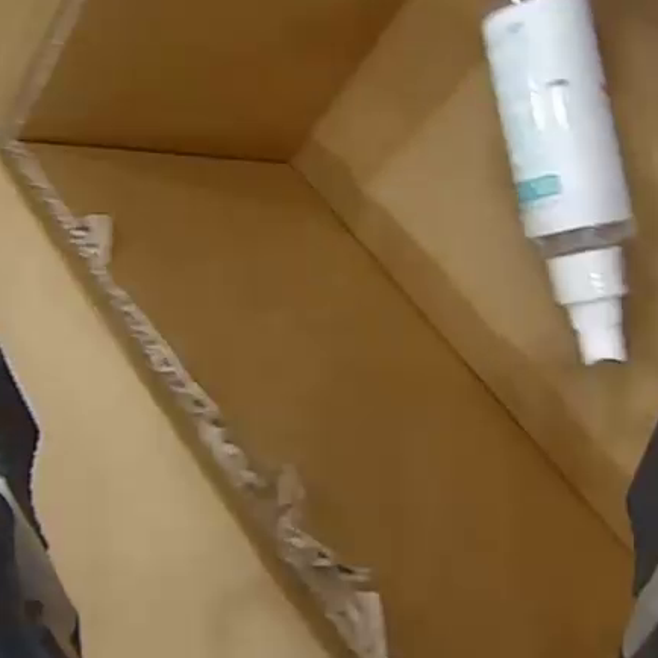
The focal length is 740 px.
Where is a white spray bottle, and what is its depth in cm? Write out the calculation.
Location: (563, 140)
Endpoints: (516, 190), (623, 167)
Size in the image = √((623 − 516)² + (190 − 167)²) = 109 px
True size ≈ 3.9 cm
Distance from the camera = focal length × true size / size in the image = 740 × 3.9 / 109 = 26.5 cm
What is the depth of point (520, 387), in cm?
31.2
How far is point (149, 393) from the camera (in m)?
0.197
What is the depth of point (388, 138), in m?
0.339
